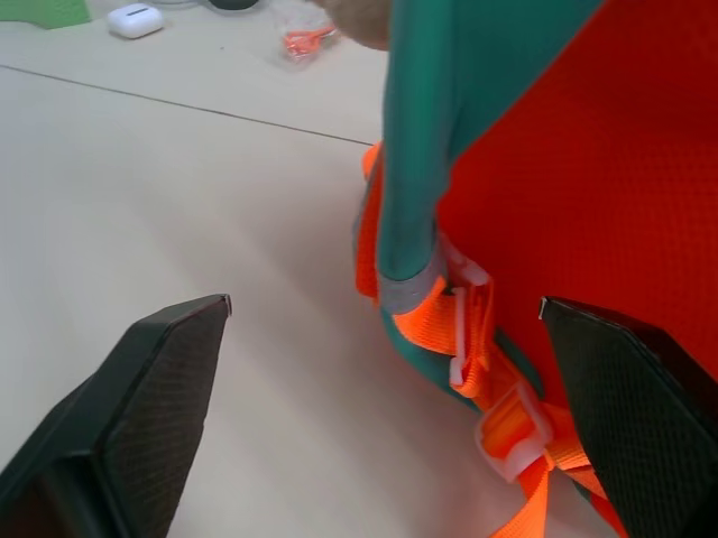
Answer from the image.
(1) Which has the larger depth value, the point at (590, 426) or the point at (447, 287)?
Solution: The farther one is the point at (447, 287).
(2) how far away is the point at (208, 126) from the camera in this shot
Solution: Estimated at 33.5 centimetres.
(3) Check whether the distance from the camera to the point at (351, 442) is below 7.8 centimetres. (yes/no)
Solution: no
(4) Is the point at (651, 484) in excess of 3 centimetres from the lens? (yes/no)
Solution: yes
(5) How distant is the point at (351, 442) from the point at (590, 426)?
Solution: They're about 10.9 centimetres apart.
(6) Camera-to-point at (182, 380) range?
Solution: 7.5 centimetres, roughly.
(7) Camera-to-point at (166, 337) range?
Solution: Close to 7.0 centimetres.
